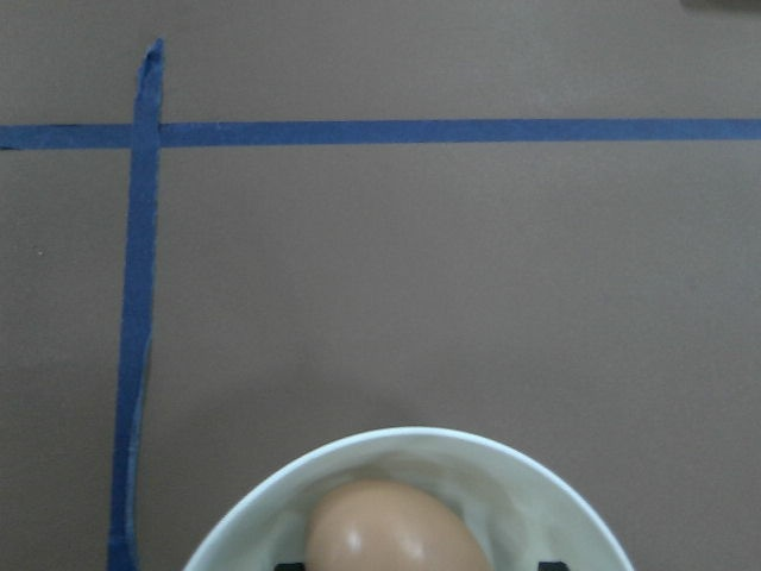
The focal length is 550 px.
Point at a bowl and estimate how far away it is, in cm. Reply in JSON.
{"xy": [527, 518], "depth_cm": 16.6}
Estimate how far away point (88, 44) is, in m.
0.212
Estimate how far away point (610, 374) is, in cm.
20.0
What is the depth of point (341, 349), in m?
0.192
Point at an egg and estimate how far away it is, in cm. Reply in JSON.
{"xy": [371, 524], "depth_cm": 15.3}
